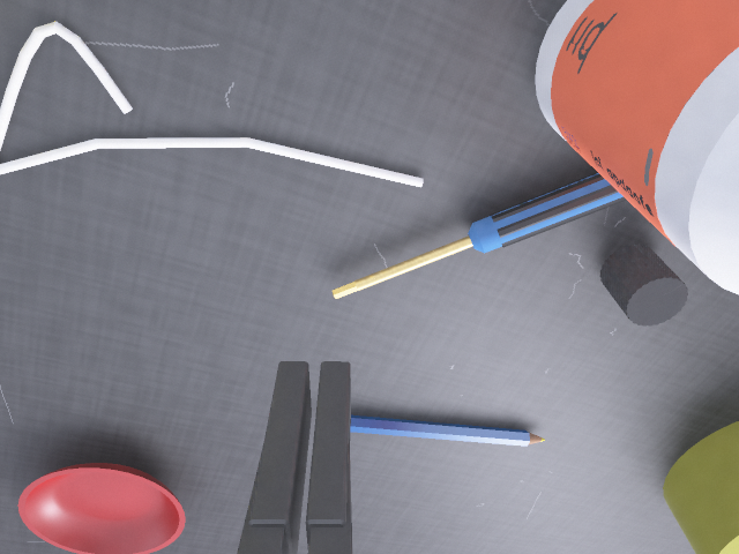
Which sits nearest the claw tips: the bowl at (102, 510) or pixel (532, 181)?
Looks like pixel (532, 181).
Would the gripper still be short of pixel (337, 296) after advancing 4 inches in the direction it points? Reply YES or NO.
NO.
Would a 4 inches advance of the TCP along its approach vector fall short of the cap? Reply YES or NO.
NO.
